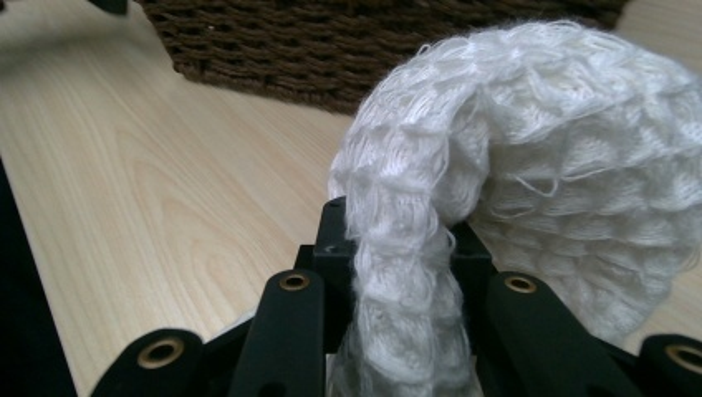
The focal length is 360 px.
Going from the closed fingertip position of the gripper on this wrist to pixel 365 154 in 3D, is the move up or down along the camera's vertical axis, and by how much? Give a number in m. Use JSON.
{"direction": "up", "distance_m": 0.018}

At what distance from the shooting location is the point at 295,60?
8.14 inches

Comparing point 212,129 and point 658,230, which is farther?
point 212,129

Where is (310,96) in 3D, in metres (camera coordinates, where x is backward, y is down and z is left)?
(-0.223, -0.064, 0.024)

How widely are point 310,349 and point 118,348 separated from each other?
0.141 m

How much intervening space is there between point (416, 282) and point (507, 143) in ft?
0.114

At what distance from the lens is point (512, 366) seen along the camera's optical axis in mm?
55

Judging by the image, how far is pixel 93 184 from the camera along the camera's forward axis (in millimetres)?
213

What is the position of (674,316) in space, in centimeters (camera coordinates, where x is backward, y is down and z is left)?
(-12.3, 4.0, -11.2)

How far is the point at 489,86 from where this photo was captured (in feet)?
0.235

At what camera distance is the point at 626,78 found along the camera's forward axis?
0.072 meters

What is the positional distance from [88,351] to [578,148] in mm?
193

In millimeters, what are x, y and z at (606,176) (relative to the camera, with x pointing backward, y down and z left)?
(-75, -5, -54)

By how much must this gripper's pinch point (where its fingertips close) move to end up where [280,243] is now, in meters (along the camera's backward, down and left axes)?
(-0.061, 0.013, 0.042)

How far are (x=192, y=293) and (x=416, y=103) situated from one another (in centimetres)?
13.9

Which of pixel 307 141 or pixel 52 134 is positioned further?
pixel 52 134

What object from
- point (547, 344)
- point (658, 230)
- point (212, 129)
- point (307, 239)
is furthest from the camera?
point (212, 129)

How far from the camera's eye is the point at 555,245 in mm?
91

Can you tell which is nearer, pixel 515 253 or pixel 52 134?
pixel 515 253

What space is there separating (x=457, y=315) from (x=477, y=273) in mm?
10

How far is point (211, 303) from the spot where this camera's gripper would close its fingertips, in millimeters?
93

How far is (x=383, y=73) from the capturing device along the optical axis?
0.187 metres

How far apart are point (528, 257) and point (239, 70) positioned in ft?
0.682

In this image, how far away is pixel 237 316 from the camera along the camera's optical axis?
154 millimetres

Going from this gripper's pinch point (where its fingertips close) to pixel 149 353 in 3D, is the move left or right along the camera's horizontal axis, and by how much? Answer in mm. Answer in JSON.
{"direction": "left", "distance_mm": 41}

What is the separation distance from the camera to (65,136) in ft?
0.799

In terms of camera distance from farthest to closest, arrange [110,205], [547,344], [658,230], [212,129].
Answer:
[212,129]
[110,205]
[658,230]
[547,344]
